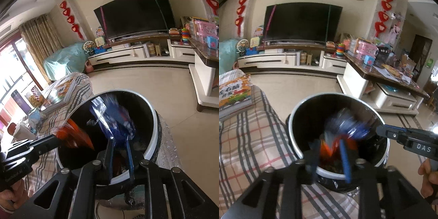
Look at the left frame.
Where along the depth axis is the blue wrapper at pixel (114, 123), counting from the camera in millimetres? No need to be exact. Reply in plain English.
The camera sees the blue wrapper at pixel (114, 123) at a depth of 120 mm.

depth from camera for the surface at (102, 36)
I need it in millimetres. No need to be exact. Reply in plain English.
From the viewpoint of this photo, the surface at (102, 36) is 1566 mm away.

dist the blue wrapper at pixel (114, 123) to the surface at (108, 148) in millimetres? No need to be exact. Reply in plain English.
The Euclidean distance from the blue wrapper at pixel (114, 123) to the surface at (108, 148) measures 37 mm.

